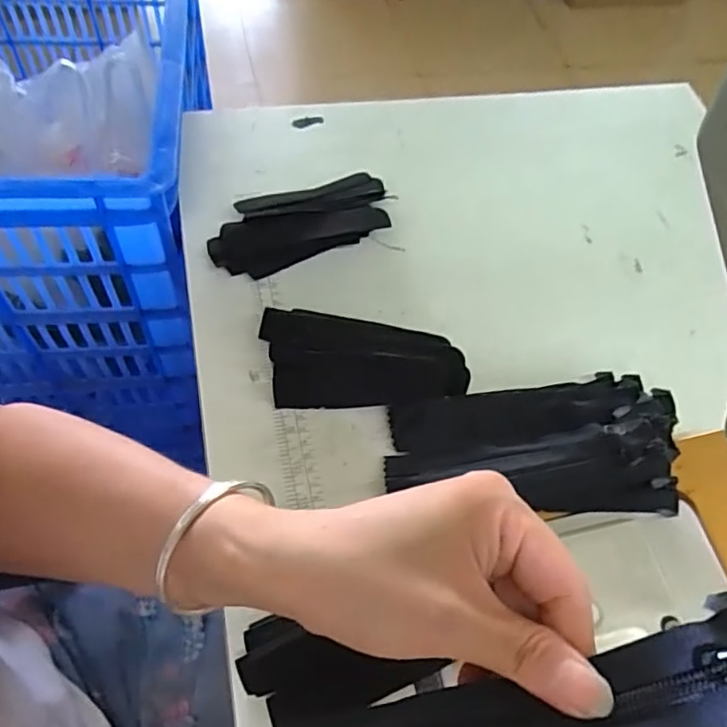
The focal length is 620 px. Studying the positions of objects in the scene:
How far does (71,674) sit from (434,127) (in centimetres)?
53.1

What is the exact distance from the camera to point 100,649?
1.507 ft

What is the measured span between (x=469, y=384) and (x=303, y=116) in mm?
314

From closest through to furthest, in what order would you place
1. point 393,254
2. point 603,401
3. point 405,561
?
point 405,561, point 603,401, point 393,254

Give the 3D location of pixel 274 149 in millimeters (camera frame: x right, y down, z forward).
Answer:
(-77, -185, 558)

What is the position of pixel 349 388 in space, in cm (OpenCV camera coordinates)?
(-0.9, 1.9, 42.7)

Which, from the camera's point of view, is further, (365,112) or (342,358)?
(365,112)

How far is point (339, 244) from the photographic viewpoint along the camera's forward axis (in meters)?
0.500

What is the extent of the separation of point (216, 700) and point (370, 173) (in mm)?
446

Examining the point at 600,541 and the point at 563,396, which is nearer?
the point at 600,541

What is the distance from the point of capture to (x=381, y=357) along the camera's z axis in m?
0.428

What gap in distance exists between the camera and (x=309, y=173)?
1.771ft

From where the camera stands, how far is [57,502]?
29.9 cm

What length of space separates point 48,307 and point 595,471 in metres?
0.490

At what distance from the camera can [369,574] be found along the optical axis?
20.3 cm

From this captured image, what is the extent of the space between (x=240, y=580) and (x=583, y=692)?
0.124m

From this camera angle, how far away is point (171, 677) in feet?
1.526

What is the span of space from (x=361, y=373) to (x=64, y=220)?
25.9cm

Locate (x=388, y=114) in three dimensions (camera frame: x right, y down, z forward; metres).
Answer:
(0.024, -0.226, 0.584)

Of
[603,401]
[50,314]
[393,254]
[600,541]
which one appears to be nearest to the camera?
[600,541]

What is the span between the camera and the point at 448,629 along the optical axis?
0.642ft

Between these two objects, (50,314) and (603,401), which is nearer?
(603,401)

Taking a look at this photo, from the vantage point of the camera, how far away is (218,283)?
1.559 feet
